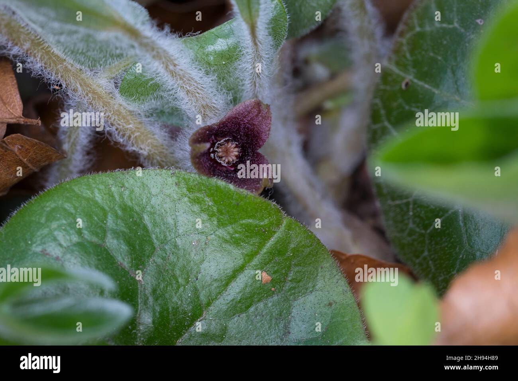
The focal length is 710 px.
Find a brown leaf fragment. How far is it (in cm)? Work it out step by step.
Position in the image: (361, 263)
Edge pixels: (340, 266), (411, 270)
Size in pixels = sqrt((411 - 340)**2 + (270 - 266)**2) = 71 px
True size ~ 1.2 cm
Distance from the camera = focal length * true size / size in pixels = 710 * 1.2 / 71 = 12.0 cm
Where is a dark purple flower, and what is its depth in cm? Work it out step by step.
Position in the image: (233, 145)
Edge pixels: (210, 176), (263, 103)
Size in pixels = sqrt((263 - 210)**2 + (176 - 103)**2) = 90 px
True size ~ 1.4 cm
Distance from the camera = focal length * true size / size in pixels = 710 * 1.4 / 90 = 11.0 cm
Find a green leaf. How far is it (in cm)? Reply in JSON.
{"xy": [400, 312], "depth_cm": 7.5}
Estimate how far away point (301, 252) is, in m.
0.104
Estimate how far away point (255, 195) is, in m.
0.103
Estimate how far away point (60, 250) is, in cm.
10.1
